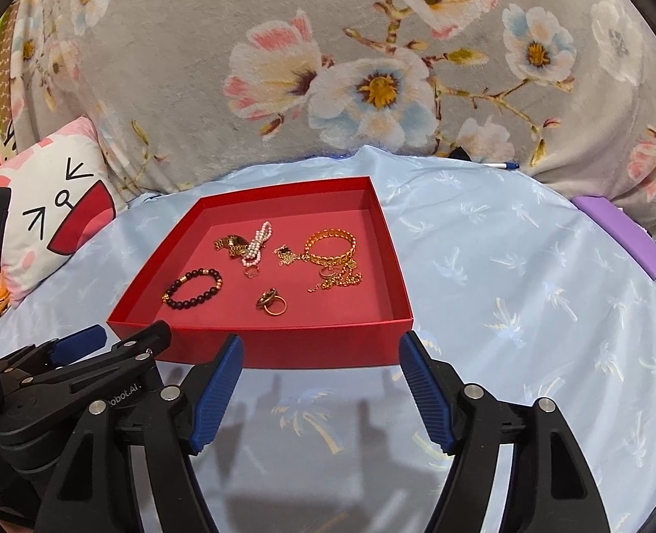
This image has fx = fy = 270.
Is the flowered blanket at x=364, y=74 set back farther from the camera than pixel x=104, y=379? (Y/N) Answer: Y
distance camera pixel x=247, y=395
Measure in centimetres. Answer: around 17.5 centimetres
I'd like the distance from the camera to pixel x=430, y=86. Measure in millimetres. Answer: around 359 millimetres
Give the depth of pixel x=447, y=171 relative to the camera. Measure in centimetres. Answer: around 38.1 centimetres
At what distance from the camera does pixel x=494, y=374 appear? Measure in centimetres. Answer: around 16.3 centimetres
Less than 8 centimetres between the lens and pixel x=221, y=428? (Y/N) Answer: N
